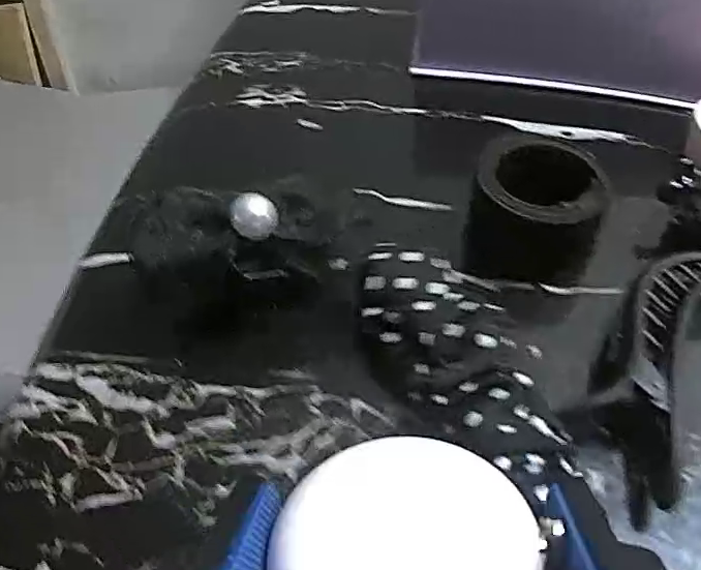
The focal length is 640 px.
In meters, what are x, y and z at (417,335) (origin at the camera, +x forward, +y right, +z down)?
(0.149, 0.016, 0.012)

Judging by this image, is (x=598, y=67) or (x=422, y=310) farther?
(x=598, y=67)

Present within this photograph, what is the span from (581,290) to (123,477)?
14.2cm

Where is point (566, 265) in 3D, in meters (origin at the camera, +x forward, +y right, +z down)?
(0.183, 0.064, -0.006)

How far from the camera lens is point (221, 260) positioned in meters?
0.159

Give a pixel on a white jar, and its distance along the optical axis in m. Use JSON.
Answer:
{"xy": [404, 567], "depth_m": 0.084}

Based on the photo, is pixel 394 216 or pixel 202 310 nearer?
pixel 202 310

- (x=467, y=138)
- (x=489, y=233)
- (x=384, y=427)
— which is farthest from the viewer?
(x=467, y=138)

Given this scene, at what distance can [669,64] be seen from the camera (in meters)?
0.239

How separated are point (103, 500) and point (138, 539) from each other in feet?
0.049

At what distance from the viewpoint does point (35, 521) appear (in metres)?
0.144

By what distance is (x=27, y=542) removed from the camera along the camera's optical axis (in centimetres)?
14.0

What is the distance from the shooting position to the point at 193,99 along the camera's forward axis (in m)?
0.264

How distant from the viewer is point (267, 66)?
0.278m

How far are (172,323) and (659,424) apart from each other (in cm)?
13.7

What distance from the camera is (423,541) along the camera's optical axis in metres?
0.086

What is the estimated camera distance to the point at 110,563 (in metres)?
0.137

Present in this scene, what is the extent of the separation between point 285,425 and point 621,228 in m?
0.129
